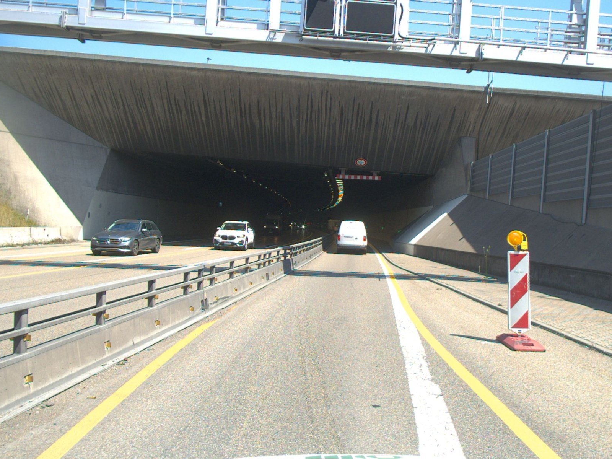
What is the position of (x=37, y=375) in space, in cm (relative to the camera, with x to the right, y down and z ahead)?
(-226, 117, 526)

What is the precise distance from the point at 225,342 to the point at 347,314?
347cm

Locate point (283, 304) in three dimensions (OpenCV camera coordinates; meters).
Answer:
(-0.45, 1.45, 12.59)

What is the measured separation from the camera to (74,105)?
37.9 metres

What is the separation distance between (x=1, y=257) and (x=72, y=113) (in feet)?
53.7

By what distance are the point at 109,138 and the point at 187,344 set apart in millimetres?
34707

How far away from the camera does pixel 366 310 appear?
11924mm

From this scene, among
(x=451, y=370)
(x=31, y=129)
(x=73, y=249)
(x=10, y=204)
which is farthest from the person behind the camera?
(x=31, y=129)

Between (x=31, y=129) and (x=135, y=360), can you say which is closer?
(x=135, y=360)

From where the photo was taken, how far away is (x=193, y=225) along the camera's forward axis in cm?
6414

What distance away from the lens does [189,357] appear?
7318mm

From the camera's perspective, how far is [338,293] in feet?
49.4

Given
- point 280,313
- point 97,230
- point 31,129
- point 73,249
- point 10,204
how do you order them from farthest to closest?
point 97,230, point 31,129, point 10,204, point 73,249, point 280,313

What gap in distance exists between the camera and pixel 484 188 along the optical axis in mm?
32441

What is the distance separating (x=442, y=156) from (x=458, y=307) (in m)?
27.1

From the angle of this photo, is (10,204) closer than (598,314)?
No

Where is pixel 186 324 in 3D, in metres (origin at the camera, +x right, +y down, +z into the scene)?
(-1.79, 1.35, 9.29)

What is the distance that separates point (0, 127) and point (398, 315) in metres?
32.1

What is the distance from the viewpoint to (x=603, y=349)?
836 centimetres

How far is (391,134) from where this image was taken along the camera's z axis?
37611mm

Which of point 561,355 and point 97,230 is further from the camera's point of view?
point 97,230

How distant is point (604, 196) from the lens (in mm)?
18461

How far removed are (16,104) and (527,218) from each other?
29.9 m
